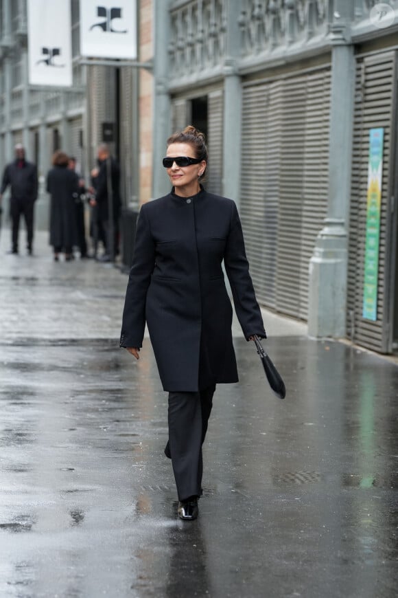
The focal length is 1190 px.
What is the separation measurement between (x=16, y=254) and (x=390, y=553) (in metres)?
19.2

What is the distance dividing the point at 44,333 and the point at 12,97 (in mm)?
31118

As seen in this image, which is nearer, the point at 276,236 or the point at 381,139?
the point at 381,139

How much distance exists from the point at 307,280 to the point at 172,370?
7.59 meters

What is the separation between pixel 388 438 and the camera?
299 inches

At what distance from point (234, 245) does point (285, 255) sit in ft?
26.6

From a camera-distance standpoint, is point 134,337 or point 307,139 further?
point 307,139

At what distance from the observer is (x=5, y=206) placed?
1582 inches

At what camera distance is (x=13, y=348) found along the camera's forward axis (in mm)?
11250

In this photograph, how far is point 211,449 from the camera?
23.6 feet

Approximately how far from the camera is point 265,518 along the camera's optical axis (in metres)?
5.75

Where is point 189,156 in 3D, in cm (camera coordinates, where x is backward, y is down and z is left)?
(-573, -68, 5)

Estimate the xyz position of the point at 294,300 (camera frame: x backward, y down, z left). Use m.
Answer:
(-13.67, 0.02, -1.10)

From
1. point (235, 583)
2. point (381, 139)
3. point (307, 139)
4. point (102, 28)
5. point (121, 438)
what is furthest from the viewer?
point (102, 28)

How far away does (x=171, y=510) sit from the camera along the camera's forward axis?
587cm

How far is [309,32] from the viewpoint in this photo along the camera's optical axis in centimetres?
1295

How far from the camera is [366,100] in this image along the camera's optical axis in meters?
11.5

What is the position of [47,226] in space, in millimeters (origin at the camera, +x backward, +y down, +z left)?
(-33594, -2040, 4264)

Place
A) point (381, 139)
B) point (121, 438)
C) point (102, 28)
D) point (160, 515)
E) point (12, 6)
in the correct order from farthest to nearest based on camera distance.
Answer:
point (12, 6), point (102, 28), point (381, 139), point (121, 438), point (160, 515)

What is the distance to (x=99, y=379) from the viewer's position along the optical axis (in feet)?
31.7

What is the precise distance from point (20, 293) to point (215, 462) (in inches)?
376

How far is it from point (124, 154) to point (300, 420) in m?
16.1

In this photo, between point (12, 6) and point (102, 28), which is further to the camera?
point (12, 6)
